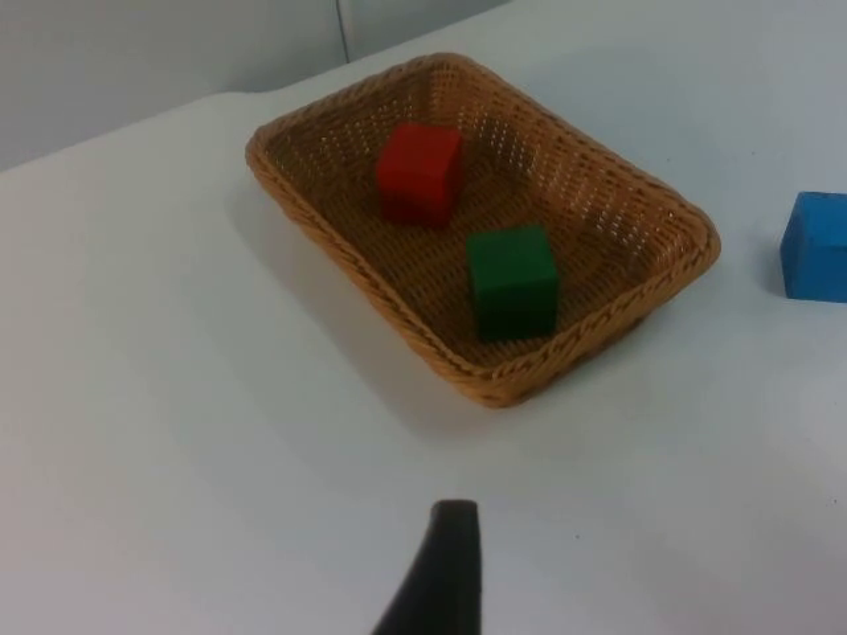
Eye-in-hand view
How wide is the green cube seen at [510, 261], for grasping purposes? A rough figure will do. Write numbers in words. -> Five centimetres
Is the width of the red cube seen at [418, 168] above 2.7 centimetres? Yes or no? -> Yes
